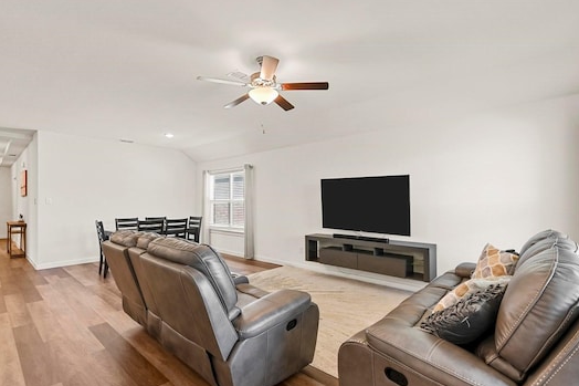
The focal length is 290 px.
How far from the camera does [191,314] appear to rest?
1663mm

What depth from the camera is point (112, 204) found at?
19.9 feet

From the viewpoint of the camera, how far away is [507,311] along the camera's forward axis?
47.3 inches

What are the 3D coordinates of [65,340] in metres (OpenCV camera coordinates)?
(-1.96, 1.29, 2.45)

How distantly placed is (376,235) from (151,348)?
324 centimetres

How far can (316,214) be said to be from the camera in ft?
16.8

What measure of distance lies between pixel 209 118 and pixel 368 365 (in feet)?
13.6

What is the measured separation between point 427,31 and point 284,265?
169 inches

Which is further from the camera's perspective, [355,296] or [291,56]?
[355,296]

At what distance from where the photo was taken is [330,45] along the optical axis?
2.50m

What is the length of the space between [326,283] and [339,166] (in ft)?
6.14

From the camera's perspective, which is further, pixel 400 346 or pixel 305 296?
pixel 305 296

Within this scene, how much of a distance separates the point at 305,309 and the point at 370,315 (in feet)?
4.91

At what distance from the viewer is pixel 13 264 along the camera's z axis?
17.5 feet

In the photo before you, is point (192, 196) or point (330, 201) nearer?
point (330, 201)

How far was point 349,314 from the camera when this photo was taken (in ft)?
10.4

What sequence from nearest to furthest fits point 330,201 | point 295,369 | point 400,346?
point 400,346 < point 295,369 < point 330,201

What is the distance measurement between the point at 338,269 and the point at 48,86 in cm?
459

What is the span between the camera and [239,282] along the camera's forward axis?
2.56 metres

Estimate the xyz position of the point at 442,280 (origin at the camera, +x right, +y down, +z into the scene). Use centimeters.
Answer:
(135, 78, 260)

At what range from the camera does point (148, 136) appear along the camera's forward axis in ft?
19.0

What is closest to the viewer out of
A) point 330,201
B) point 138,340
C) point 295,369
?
point 295,369

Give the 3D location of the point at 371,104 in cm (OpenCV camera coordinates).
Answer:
(107, -115, 389)
